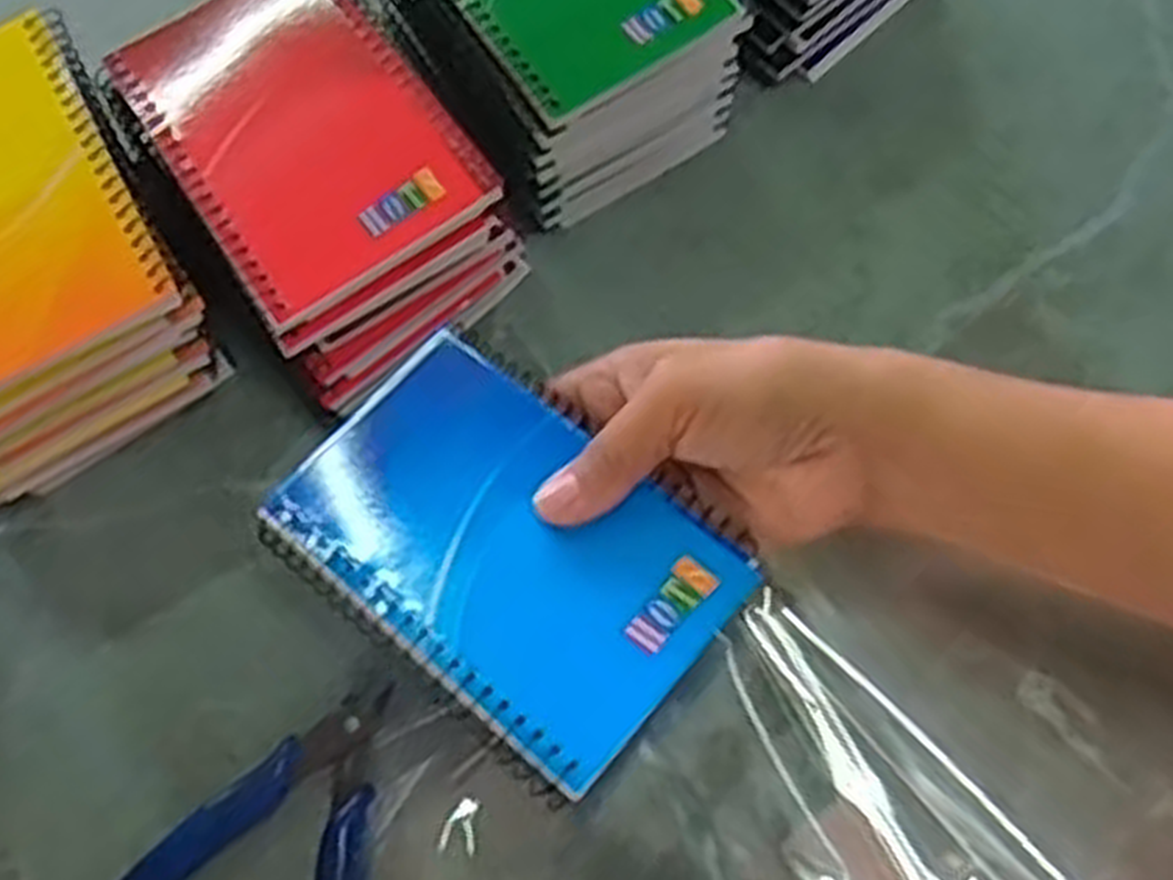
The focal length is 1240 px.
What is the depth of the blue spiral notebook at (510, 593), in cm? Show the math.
Edge pixels: (349, 416), (669, 696)
Actual span: about 12.7 cm
Span in pixels = sqrt((669 - 349)^2 + (696 - 416)^2) = 425 px
Distance = focal length * actual span / span in pixels = 1240 * 12.7 / 425 = 37.1 cm
